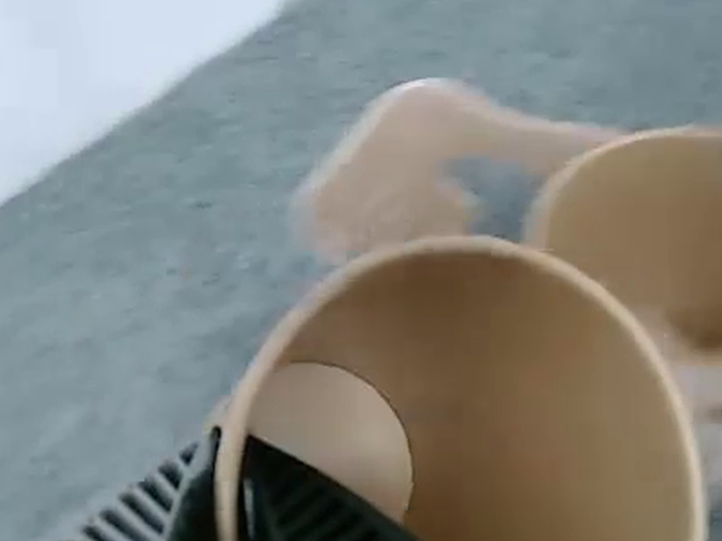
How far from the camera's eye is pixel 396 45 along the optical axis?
52.4cm

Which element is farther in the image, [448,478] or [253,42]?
[253,42]

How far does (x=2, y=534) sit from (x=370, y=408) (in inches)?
9.79

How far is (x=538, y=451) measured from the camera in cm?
16.7

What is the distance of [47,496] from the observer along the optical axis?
0.365 m

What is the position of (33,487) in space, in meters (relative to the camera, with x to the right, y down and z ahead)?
(-0.154, 0.102, 0.368)

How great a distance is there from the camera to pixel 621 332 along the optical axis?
149 millimetres

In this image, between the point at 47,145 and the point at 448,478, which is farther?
the point at 47,145

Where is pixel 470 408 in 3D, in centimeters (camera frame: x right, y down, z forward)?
(2.4, 3.0, 17.9)

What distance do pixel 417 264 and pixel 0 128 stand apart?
0.384 metres

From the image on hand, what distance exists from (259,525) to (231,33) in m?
0.485

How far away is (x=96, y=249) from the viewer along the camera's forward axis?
450mm

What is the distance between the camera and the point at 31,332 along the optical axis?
16.58 inches

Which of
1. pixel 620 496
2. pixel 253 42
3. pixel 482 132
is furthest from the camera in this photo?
pixel 253 42

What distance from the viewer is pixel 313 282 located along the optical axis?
1.387ft

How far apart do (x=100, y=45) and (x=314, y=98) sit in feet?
0.432

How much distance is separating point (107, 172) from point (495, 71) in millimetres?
240

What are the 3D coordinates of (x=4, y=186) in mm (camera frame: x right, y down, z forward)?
(-215, -51, 480)

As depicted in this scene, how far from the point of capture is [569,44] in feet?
1.665

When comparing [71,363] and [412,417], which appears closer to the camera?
[412,417]

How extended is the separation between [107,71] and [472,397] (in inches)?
15.34

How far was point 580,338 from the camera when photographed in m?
0.155

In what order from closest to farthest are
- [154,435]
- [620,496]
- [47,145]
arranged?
[620,496]
[154,435]
[47,145]
